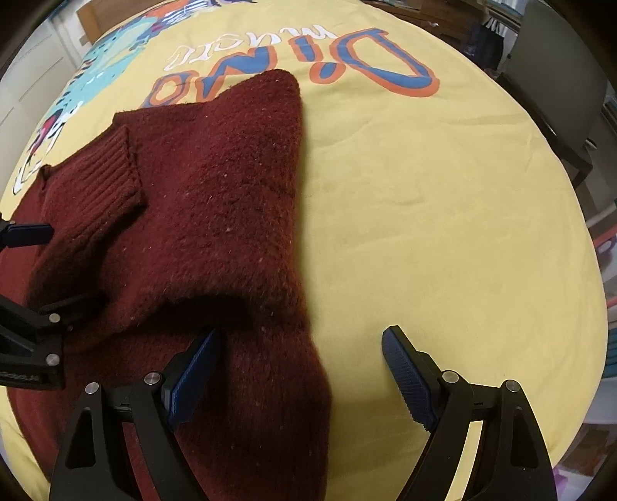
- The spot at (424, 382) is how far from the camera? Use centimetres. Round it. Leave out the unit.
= 7
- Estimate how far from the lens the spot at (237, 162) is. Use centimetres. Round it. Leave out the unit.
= 11
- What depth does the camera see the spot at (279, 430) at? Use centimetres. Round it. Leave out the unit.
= 10
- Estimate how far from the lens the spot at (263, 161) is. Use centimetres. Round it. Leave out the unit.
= 12
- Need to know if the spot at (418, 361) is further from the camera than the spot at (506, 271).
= No
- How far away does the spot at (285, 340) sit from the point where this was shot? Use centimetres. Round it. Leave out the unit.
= 11
